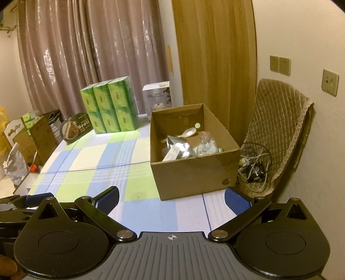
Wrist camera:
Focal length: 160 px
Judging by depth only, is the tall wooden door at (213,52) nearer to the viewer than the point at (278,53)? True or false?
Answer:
False
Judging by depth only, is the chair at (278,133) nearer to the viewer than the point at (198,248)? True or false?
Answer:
False
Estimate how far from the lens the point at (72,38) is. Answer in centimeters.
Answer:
115.2 centimeters
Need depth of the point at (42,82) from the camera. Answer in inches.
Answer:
53.7 inches
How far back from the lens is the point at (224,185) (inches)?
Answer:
16.2 inches
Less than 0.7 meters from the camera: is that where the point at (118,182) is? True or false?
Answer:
True
